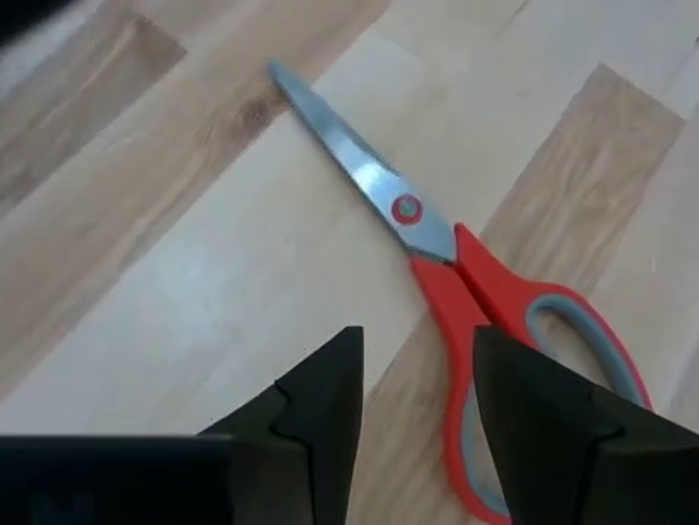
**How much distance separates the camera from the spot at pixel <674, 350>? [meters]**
It's 0.167m away.

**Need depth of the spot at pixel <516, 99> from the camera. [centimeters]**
19.5cm.

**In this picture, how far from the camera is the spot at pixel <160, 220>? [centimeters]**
I'd say 16.6cm.

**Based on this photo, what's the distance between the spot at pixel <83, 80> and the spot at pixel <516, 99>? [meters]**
~0.169m

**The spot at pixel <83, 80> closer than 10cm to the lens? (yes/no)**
No.

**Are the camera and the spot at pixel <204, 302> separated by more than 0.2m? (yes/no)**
No.

